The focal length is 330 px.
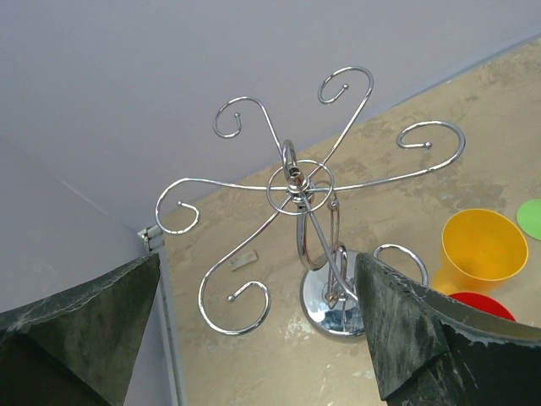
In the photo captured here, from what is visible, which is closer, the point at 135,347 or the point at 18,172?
the point at 135,347

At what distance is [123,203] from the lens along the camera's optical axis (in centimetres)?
68.3

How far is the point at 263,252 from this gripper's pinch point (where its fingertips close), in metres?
0.48

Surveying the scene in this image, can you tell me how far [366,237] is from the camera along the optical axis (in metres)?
0.58

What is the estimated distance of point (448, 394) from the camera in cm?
7.2

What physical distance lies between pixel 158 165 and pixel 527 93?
724 mm

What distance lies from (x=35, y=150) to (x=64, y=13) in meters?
0.23

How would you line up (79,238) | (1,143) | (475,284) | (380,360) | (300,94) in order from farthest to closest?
(300,94)
(79,238)
(1,143)
(475,284)
(380,360)

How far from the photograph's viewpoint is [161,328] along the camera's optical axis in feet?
2.07

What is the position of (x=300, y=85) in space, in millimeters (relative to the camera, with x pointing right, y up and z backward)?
(48, 225, -615)

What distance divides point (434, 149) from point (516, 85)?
0.701 ft

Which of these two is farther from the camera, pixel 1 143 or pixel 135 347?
pixel 1 143

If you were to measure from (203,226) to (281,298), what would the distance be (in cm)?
24.0

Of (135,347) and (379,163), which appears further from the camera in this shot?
(379,163)

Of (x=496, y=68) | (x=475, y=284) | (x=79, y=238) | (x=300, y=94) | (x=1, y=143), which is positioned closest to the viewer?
(x=475, y=284)

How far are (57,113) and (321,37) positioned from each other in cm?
44.4

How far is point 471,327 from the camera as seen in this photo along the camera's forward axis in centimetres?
6.8

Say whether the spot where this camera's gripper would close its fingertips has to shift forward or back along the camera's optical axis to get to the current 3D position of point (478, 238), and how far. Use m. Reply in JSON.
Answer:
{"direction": "forward", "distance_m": 0.260}

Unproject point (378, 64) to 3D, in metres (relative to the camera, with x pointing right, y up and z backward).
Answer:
(0.201, 0.274, -0.635)

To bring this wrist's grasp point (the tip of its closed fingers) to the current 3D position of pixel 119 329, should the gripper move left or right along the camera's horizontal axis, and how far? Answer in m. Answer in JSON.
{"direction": "left", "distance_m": 0.044}

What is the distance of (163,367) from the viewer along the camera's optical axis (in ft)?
1.95

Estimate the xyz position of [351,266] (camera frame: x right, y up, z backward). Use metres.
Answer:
(0.127, -0.100, -0.546)

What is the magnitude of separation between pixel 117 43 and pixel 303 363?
54.6 centimetres

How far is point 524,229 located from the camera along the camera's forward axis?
1.647 ft

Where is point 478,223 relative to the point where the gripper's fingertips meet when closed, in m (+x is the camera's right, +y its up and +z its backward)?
(0.253, 0.003, -0.242)

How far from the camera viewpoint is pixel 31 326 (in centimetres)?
7.0

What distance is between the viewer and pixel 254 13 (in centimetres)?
49.9
